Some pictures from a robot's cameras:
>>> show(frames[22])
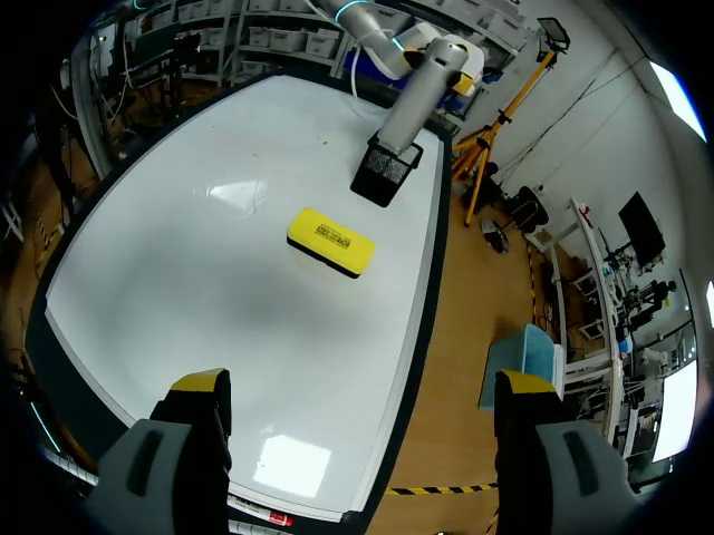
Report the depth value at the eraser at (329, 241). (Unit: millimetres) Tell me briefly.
Somewhere near 292 millimeters.
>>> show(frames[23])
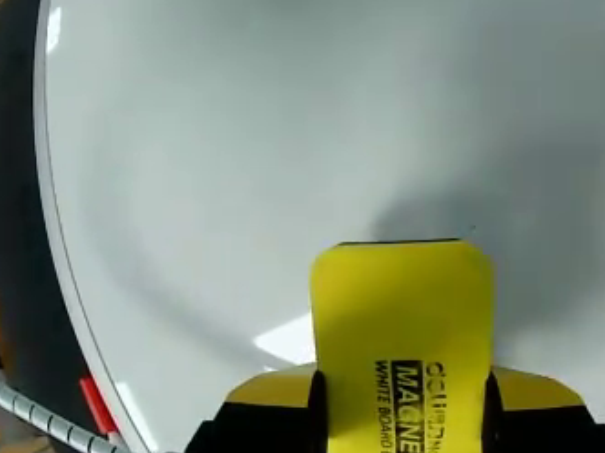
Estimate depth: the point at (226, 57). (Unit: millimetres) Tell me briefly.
Depth: 183 millimeters.
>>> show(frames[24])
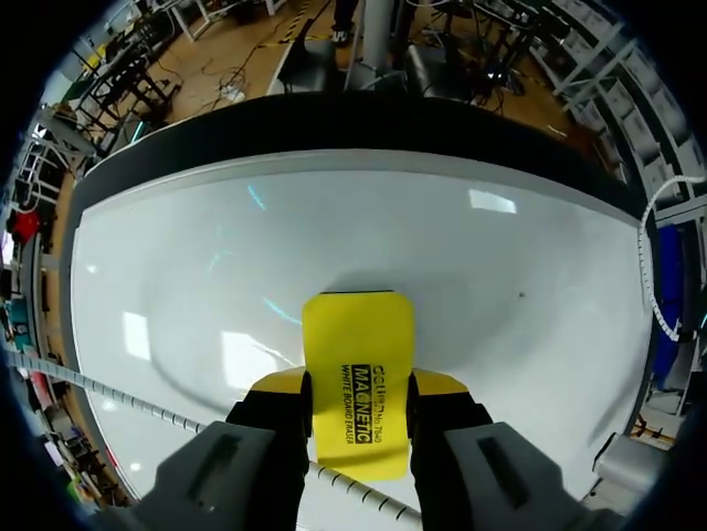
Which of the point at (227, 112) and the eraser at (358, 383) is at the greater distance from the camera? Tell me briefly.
The point at (227, 112) is the farther one.
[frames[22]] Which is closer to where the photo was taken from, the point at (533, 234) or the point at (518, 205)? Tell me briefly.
It's the point at (518, 205).
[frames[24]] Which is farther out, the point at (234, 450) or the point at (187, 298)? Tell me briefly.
The point at (187, 298) is deeper.
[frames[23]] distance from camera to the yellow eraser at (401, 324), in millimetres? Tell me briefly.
About 90 millimeters.
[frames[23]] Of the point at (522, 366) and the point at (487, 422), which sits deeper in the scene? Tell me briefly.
The point at (522, 366) sits farther back.
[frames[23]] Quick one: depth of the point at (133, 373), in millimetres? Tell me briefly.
About 196 millimeters.
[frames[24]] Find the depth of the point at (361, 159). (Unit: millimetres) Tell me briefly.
About 133 millimeters.
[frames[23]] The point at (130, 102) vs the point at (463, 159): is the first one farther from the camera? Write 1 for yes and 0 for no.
1
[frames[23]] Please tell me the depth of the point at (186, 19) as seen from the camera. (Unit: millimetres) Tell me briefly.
193 millimeters or so.
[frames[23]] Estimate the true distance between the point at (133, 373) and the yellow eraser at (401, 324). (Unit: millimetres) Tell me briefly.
Close to 174 millimeters.
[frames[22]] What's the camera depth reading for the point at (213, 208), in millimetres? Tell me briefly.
280 millimeters.
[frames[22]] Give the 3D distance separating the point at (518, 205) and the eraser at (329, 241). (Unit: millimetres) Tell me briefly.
About 1682 millimeters, straight-line.
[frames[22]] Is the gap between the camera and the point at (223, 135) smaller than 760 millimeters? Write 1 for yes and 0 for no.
1
